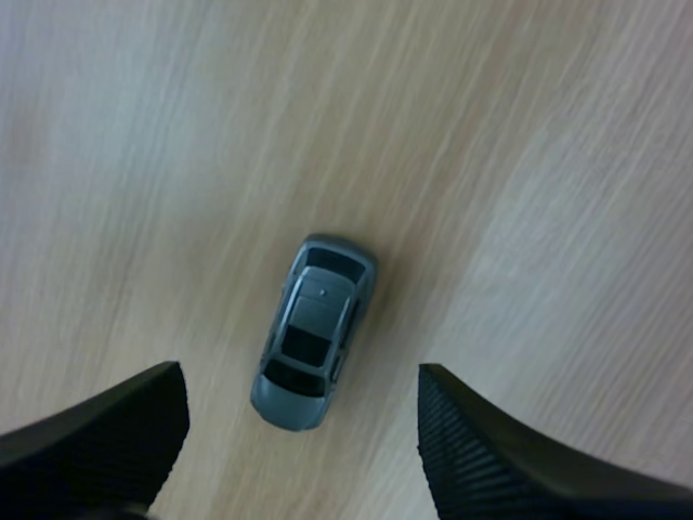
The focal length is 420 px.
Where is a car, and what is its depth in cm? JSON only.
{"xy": [330, 281], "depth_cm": 12.6}
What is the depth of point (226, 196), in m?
0.138
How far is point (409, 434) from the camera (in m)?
0.158
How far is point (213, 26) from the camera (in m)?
0.125
